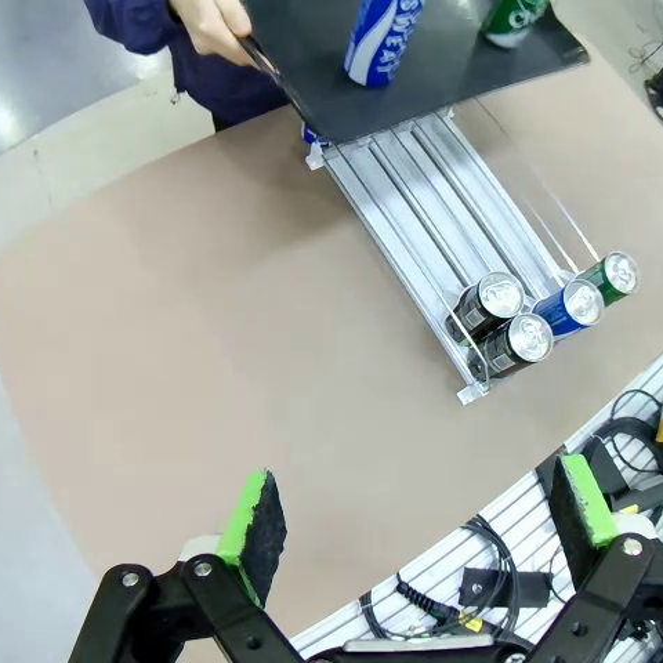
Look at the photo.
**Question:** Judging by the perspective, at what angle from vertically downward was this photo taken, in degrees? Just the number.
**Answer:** 17

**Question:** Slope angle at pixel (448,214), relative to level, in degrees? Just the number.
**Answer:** 0

